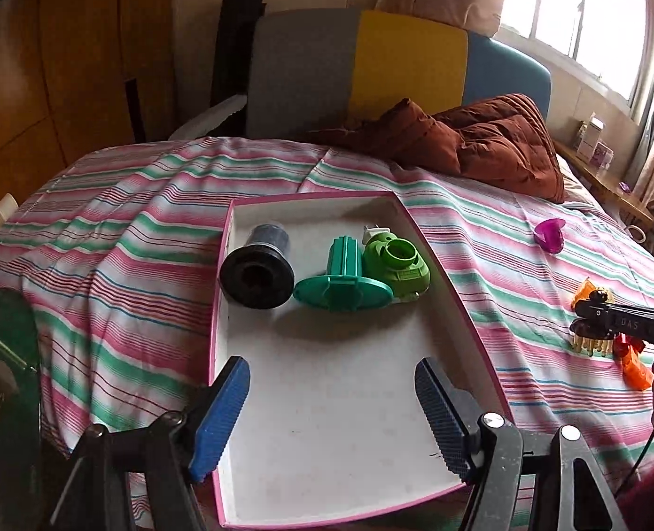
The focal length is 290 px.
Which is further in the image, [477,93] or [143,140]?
[143,140]

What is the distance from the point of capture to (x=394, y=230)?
0.316m

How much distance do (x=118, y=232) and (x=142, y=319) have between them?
0.555 ft

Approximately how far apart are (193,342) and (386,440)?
0.540ft

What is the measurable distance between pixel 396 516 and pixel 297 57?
111.9cm

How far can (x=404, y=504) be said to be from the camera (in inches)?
4.37

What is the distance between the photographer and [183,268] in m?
0.269

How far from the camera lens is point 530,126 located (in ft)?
1.631

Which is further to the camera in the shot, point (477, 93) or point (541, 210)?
point (477, 93)

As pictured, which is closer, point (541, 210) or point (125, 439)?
point (125, 439)

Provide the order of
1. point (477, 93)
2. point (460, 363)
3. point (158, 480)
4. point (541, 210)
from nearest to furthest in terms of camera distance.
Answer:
point (158, 480) < point (460, 363) < point (541, 210) < point (477, 93)

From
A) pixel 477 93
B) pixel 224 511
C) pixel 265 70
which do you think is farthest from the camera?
pixel 265 70

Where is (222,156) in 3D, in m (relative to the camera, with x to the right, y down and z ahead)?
(-0.175, -0.185, 0.439)

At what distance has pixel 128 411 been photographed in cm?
15.7

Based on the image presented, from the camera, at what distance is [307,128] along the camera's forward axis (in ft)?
3.120

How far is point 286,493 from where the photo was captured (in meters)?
0.134

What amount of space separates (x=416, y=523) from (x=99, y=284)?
1.147ft

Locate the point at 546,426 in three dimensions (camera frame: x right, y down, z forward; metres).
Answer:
(0.178, 0.127, 0.155)

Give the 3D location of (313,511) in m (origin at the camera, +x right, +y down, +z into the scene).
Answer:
(-0.009, 0.147, 0.126)

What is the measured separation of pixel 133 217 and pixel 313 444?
364mm

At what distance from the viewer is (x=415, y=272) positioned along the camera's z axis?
0.737 ft

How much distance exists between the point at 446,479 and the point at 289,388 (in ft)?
0.421

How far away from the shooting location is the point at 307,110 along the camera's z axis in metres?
0.910
